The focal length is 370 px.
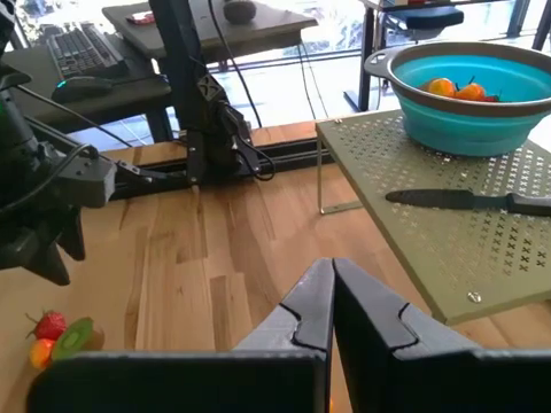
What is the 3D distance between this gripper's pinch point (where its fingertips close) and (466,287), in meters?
0.207

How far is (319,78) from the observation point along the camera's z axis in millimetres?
3325

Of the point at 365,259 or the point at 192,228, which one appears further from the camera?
the point at 192,228

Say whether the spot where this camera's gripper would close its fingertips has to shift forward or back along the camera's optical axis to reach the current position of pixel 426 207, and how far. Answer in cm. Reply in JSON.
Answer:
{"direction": "forward", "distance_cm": 23.3}

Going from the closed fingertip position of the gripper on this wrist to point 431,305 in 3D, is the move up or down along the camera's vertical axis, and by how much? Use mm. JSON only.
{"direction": "down", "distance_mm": 55}

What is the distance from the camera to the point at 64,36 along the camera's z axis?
1.186m

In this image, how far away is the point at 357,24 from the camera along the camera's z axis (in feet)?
10.924

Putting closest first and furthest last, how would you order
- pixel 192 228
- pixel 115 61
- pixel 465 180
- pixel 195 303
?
pixel 465 180
pixel 195 303
pixel 192 228
pixel 115 61

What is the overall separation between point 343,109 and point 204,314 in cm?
258.1

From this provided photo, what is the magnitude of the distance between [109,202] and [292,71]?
124.32 inches

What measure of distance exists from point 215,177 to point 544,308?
518 mm

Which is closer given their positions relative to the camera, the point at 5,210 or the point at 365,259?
the point at 5,210

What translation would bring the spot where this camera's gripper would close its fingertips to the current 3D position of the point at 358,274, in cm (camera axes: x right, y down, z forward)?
(0.2, -0.2, -1.9)

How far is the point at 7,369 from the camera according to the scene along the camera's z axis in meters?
0.417

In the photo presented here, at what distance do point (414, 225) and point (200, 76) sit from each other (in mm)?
396

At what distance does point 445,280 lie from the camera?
10.80 inches

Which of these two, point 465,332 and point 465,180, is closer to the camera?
point 465,180

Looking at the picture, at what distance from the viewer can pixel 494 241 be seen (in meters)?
0.301

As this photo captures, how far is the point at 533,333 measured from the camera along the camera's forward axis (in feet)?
1.281

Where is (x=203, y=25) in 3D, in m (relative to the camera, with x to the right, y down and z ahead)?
(-0.187, -0.476, 0.986)

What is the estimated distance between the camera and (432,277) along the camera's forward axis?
279 millimetres

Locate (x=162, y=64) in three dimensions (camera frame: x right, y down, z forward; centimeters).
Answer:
(-25.9, -32.8, 87.3)

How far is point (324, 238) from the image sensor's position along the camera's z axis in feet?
1.766

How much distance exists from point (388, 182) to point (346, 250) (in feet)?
0.539

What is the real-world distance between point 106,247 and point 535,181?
0.556 m

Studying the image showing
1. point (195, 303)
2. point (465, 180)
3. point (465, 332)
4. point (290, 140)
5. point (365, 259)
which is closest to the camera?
point (465, 180)

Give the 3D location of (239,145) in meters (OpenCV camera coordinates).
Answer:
(-0.063, -0.109, 0.668)
